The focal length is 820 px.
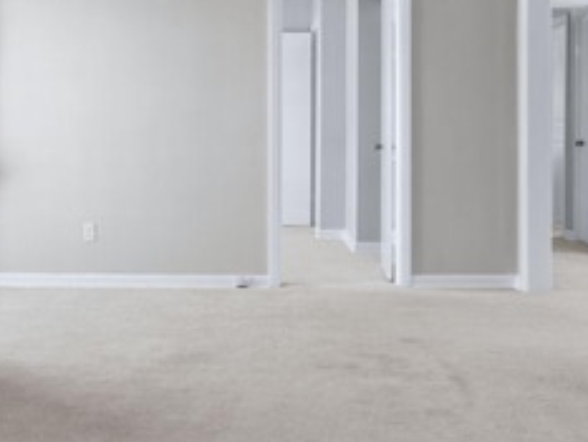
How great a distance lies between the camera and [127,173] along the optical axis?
212 inches

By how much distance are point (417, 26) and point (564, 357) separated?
241cm

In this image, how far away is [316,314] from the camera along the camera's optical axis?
475cm

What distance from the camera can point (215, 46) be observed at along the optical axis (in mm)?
5339

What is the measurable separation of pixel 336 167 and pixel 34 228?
361 centimetres

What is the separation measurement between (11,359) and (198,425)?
1215 millimetres

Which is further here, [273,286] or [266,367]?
[273,286]

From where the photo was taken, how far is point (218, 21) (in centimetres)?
532

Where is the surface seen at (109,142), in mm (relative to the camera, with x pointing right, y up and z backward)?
(-1238, 526, -5366)

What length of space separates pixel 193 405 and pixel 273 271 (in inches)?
92.2

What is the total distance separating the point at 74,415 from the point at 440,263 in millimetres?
3094

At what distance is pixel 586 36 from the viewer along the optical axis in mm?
7489

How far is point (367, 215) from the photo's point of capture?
742cm

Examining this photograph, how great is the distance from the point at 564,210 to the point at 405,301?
3.74 m

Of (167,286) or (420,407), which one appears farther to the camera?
(167,286)

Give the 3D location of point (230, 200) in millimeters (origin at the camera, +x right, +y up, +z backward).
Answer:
(-431, 143, -5433)

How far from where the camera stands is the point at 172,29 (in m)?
5.31

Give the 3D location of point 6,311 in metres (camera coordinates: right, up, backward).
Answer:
(-1.66, -0.51, -4.65)

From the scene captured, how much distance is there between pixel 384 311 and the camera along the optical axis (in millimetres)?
4845

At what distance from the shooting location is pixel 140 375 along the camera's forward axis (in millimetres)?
3559
